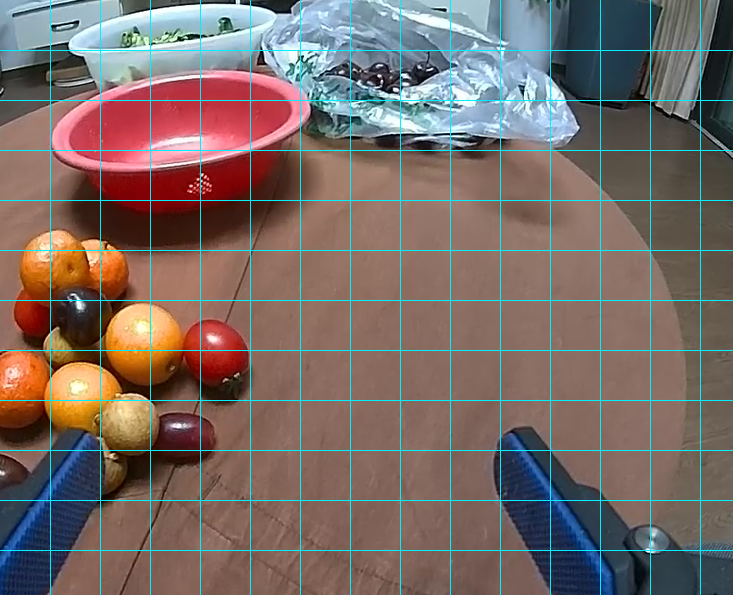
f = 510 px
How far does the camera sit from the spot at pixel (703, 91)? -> 212.1 cm
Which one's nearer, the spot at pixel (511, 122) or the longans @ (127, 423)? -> the longans @ (127, 423)
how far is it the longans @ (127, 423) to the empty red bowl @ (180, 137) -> 31.9 cm
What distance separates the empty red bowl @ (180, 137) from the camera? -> 41.6 cm
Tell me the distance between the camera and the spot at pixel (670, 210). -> 145.2 cm
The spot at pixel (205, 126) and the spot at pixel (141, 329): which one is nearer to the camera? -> the spot at pixel (141, 329)
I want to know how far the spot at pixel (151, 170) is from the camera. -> 27.5 cm
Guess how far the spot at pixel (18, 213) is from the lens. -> 32.8 cm
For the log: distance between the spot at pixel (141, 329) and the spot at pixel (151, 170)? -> 11.3 cm
